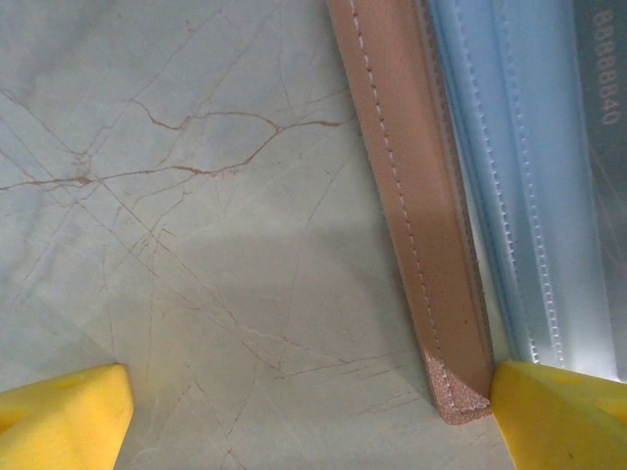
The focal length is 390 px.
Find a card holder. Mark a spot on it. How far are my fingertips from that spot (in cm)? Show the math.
Where the fingertips would meet: pixel (311, 381), depth ≈ 9.3 cm
Card holder: pixel (507, 51), depth ≈ 6.9 cm
Forward = object depth − fingertip depth = 6.9 − 9.3 = -2.4 cm
Right of the fingertips ≈ 3.5 cm
Down from the fingertips ≈ -6.9 cm
Distance = √(forward² + right² + down²) = √((-2.4)² + 3.5² + (-6.9)²) = 8.1 cm
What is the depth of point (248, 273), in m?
0.084
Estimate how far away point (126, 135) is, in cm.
7.4
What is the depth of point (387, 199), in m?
0.079
